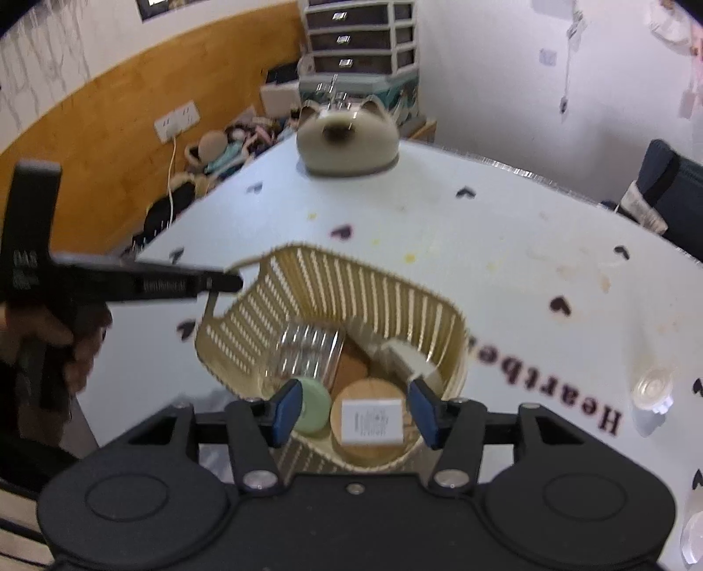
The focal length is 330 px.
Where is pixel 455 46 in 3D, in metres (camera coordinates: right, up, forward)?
(0.338, 0.905, 0.841)

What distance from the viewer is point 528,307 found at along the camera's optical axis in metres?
0.329

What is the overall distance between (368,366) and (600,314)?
0.279 metres

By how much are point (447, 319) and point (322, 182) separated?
0.375m

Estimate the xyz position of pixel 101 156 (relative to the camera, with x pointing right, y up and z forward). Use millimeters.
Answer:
(-817, 471, 713)

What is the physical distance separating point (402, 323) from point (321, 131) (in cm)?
36.1

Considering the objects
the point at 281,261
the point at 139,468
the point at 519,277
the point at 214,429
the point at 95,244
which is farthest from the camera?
the point at 95,244

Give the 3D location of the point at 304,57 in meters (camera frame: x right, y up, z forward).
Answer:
(-0.224, 1.027, 1.058)

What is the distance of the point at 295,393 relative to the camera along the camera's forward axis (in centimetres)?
12.1

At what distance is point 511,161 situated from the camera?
1.056m

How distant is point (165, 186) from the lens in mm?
968

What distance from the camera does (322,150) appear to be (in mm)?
489

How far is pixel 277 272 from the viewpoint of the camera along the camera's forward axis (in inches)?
11.70

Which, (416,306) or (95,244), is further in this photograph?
(95,244)

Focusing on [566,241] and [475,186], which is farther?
[475,186]

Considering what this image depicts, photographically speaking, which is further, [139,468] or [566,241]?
[566,241]

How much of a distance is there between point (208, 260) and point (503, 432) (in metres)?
0.452

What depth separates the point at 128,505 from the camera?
0.130 feet

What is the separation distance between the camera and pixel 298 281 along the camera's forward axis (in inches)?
12.28

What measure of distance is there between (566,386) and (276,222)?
0.434m

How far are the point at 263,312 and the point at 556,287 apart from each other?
1.086 ft

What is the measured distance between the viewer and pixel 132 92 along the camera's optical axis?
0.686 m

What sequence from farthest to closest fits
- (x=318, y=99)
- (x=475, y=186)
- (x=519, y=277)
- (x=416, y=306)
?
(x=318, y=99) > (x=475, y=186) > (x=519, y=277) > (x=416, y=306)
